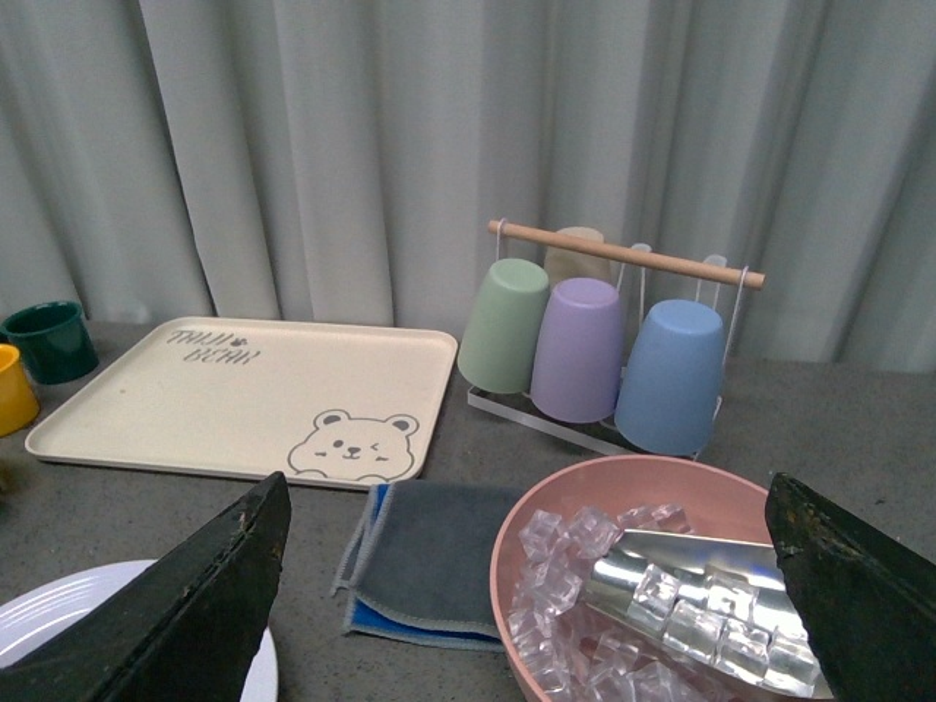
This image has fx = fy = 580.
In the gripper's own frame, what is the left/right and up/down move toward the pink bowl located at [723, 503]?
Answer: Right by 155mm, then down by 198mm
How far forward, along the gripper's axis, is the pink bowl located at [723, 503] from the tips of the jaws?
Answer: 201mm
